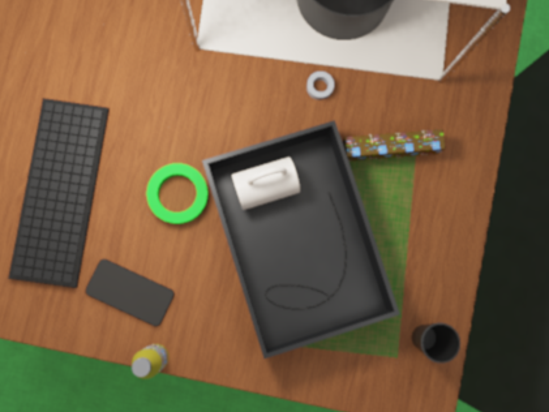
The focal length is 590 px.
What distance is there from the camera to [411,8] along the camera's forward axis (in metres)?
1.228

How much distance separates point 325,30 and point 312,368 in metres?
0.663

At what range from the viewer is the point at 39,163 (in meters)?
1.155

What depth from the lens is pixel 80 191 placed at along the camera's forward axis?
1.150m

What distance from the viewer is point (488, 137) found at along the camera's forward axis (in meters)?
1.201

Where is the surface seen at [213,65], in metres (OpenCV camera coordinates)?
(-0.124, -0.283, 1.207)

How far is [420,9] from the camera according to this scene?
122.8 centimetres

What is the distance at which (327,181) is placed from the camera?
1.178m

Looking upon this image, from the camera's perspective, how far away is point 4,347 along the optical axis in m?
1.984

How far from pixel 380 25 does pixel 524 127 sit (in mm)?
757

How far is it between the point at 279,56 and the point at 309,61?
62 mm

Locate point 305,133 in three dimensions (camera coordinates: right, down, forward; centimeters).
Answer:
(5.9, -13.6, 111.8)

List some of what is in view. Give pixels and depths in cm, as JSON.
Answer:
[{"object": "box", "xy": [394, 145], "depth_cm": 114.4}, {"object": "mug", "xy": [266, 183], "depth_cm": 110.4}, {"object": "bottle", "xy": [150, 361], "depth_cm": 100.7}]

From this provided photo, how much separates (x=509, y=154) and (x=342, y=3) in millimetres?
880

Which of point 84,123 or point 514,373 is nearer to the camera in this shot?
point 84,123

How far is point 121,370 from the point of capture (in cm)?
198.3
